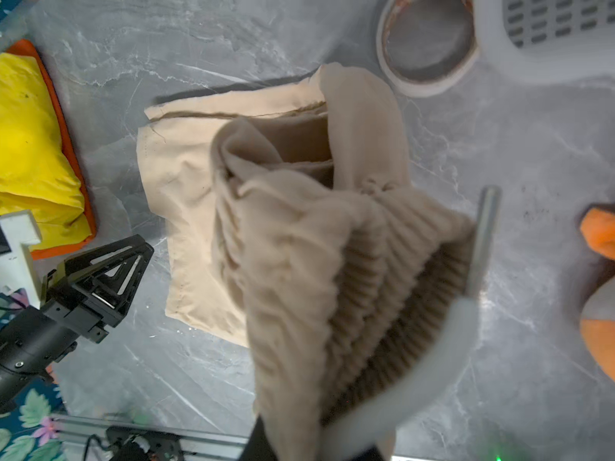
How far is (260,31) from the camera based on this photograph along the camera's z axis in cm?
28.9

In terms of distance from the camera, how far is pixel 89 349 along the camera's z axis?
20.88 inches

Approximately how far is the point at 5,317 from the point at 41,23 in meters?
0.587

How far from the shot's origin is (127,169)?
0.399m

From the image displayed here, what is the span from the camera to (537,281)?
0.252 metres

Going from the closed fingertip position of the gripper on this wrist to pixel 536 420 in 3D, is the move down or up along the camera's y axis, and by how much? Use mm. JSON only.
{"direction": "down", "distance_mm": 142}

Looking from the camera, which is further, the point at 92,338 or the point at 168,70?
the point at 168,70

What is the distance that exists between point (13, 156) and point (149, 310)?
30.0 cm

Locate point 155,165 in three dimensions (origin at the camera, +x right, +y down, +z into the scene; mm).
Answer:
(-220, -88, 371)

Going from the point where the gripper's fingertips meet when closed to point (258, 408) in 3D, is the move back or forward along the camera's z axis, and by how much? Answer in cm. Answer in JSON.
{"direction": "back", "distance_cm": 2.8}

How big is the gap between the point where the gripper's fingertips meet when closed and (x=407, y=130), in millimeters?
241

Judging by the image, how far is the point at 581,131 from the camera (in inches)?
8.58

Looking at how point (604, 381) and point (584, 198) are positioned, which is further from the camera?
point (604, 381)

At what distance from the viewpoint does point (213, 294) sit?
0.372 metres

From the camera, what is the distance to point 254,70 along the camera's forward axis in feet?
0.987

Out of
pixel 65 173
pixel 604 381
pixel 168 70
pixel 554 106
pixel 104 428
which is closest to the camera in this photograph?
pixel 554 106

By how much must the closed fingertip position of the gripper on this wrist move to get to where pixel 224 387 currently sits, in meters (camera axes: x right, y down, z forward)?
(-0.133, 0.188, 0.327)

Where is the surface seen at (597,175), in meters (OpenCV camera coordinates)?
(0.252, -0.045, 0.220)

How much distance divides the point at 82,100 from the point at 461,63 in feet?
1.717

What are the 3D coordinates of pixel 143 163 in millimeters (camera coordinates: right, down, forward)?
(-243, -94, 380)

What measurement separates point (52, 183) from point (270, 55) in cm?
39.5

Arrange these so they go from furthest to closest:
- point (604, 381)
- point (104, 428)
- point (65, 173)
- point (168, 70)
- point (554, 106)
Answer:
1. point (104, 428)
2. point (65, 173)
3. point (168, 70)
4. point (604, 381)
5. point (554, 106)

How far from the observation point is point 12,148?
1.266ft

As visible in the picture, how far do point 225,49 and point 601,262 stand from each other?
0.440 meters

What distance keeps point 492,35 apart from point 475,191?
0.142 metres

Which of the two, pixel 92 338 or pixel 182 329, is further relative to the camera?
pixel 182 329

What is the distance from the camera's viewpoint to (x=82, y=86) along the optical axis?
1.295ft
